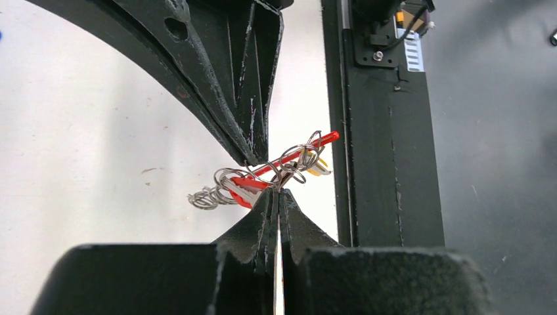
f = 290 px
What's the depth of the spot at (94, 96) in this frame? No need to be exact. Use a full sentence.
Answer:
The camera is separated from the spot at (94, 96) by 346 millimeters.
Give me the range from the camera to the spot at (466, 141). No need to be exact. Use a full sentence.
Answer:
From the viewpoint of this photo, the spot at (466, 141) is 429 millimeters away.
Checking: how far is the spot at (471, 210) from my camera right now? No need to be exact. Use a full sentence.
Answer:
Looking through the camera, the spot at (471, 210) is about 409 millimeters away.
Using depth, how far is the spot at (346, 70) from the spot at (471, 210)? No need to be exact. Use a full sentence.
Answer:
The spot at (346, 70) and the spot at (471, 210) are 273 millimeters apart.
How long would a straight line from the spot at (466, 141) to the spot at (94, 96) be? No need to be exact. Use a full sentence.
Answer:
The straight-line distance between the spot at (466, 141) and the spot at (94, 96) is 519 millimeters.
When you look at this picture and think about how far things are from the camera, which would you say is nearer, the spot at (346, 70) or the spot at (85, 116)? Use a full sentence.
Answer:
When the spot at (346, 70) and the spot at (85, 116) are compared by distance to the camera, the closer is the spot at (85, 116).
